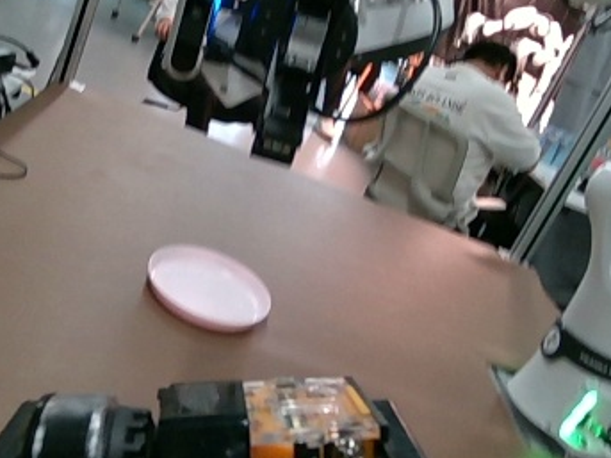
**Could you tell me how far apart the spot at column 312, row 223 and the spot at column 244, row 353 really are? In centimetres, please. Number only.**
53.7

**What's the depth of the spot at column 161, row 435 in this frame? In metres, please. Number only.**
0.125

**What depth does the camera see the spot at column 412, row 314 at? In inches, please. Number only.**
48.3

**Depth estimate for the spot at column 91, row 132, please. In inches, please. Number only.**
53.3

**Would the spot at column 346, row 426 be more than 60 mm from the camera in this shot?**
Yes

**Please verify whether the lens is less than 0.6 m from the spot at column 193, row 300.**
No

